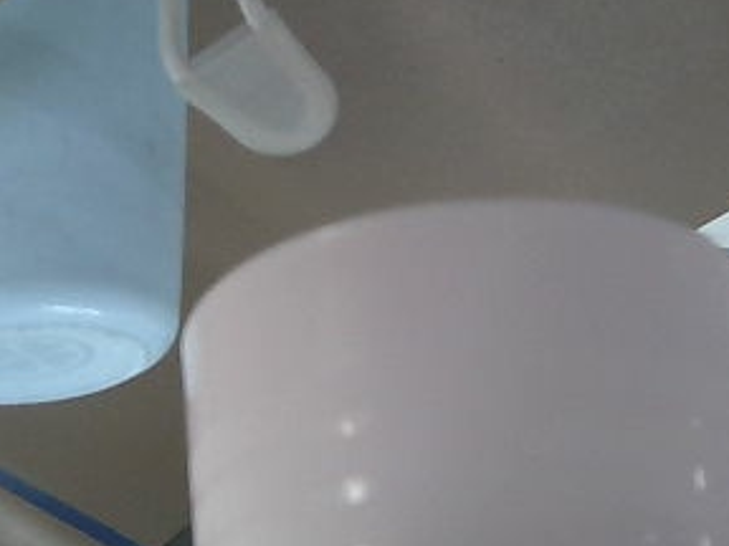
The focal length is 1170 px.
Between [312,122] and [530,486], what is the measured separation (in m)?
0.107

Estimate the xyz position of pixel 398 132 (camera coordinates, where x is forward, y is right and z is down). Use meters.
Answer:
(0.407, 0.012, -0.049)

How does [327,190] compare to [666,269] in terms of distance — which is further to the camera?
[327,190]

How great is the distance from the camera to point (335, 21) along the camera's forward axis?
1.211 feet

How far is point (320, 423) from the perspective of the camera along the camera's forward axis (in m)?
0.104

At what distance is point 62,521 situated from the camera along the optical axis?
554 millimetres

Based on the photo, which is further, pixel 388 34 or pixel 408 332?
pixel 388 34

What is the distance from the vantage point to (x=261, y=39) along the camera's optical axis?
0.591 ft

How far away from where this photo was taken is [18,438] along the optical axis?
1.653 feet

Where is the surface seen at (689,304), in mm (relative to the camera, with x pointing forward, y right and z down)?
(110, 31, 3)

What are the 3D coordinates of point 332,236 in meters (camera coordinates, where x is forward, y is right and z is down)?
(0.109, -0.003, -0.003)

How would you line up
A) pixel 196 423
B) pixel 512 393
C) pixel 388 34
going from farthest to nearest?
pixel 388 34 → pixel 196 423 → pixel 512 393

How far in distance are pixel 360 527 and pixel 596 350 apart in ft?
0.084

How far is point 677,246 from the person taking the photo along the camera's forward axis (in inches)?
4.39

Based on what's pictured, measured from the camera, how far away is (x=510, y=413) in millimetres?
99

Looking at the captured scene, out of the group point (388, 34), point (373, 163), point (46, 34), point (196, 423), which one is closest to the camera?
point (196, 423)

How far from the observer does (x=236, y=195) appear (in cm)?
41.8

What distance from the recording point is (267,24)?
0.589ft

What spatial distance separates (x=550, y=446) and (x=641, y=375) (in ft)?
0.038

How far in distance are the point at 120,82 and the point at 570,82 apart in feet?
0.704

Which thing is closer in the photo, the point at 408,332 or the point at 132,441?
the point at 408,332

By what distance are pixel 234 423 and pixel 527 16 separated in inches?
11.44

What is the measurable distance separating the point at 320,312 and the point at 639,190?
35.8 cm
